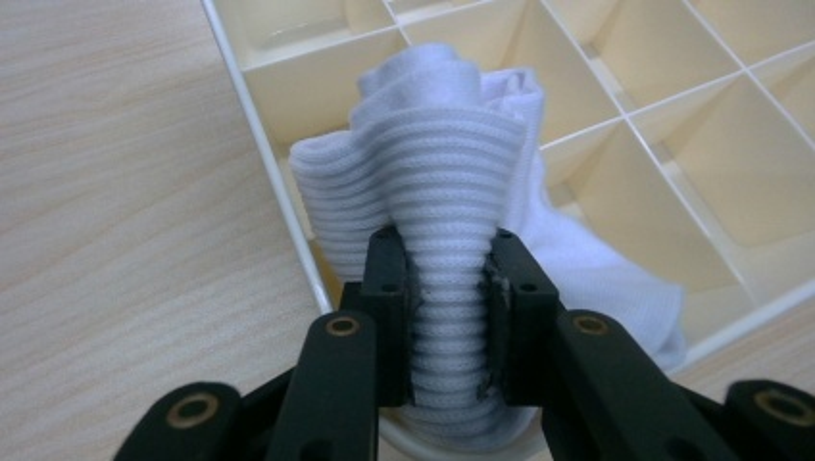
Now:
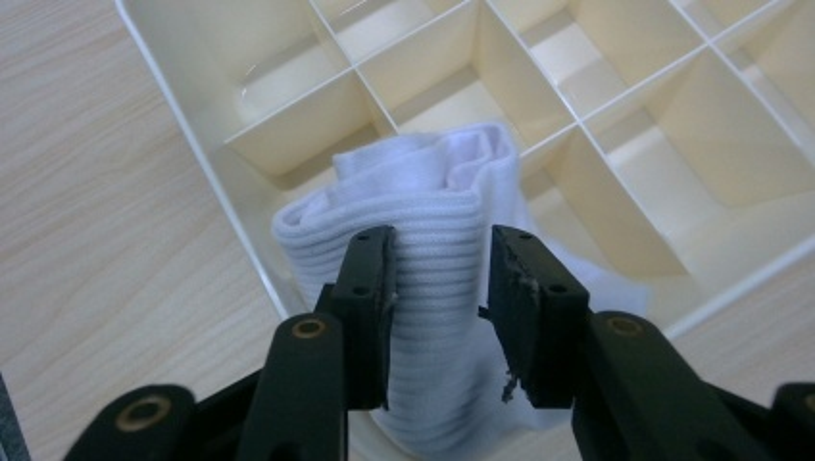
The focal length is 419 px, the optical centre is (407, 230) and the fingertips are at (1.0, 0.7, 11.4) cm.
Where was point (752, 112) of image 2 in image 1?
[785, 140]
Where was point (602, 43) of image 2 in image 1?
[625, 78]
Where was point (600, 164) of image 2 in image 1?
[649, 165]
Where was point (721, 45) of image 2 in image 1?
[757, 74]
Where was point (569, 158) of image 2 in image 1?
[605, 162]
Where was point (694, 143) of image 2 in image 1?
[714, 178]
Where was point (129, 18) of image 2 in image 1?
out of view
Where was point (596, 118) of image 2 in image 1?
[644, 117]
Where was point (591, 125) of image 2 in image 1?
[638, 124]
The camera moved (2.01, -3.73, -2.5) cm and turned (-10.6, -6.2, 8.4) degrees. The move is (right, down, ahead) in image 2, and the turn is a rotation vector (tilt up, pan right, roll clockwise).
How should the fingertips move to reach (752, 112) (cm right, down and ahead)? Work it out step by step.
Same point in image 1: (785, 140)
Lens distortion: small
With the camera's turn undone = (785, 140) rotated by (10.6, 6.2, -8.4) degrees = (885, -33)
Disparity in y = -33 - 112 = -145 px
Pixels from centre = -33 - 230 = -263 px
Depth = (focal length · move down - pixels from centre · move ahead) / disparity = (419 · (-3.73) - (-263) · (-2.5)) / (-145) = (-1562.87 - 657.5) / (-145) = -2220.37 / (-145) = 15.3 cm
Right of the camera = (x - centre x) · depth / focal length = (752 - 407) · 15.3 / 419 = 12.6 cm
Down from the camera = (y - centre y) · depth / focal length = (112 - 230) · 15.3 / 419 = -4.3 cm
Offset = (right, down, depth) - fingertips = (12.6, -4.3, 15.3) - (1.0, 0.7, 11.4) = (11.6, -5.0, 3.9) cm
Is that point where the fingertips would close? no
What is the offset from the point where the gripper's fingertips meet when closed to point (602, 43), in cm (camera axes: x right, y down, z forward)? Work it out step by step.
Same point in image 1: (625, 78)
Lens distortion: small
With the camera's turn undone = (625, 78) rotated by (10.6, 6.2, -8.4) degrees = (677, -72)
Disparity in y = -72 - 43 = -115 px
Pixels from centre = -72 - 230 = -302 px
Depth = (focal length · move down - pixels from centre · move ahead) / disparity = (419 · (-3.73) - (-302) · (-2.5)) / (-115) = (-1562.87 - 755) / (-115) = -2317.87 / (-115) = 20.2 cm
Right of the camera ≈ 9.5 cm
Down from the camera ≈ -9.2 cm
Offset = (right, down, depth) - fingertips = (9.5, -9.2, 20.2) - (1.0, 0.7, 11.4) = (8.5, -9.9, 8.8) cm
Is that point where the fingertips would close? no
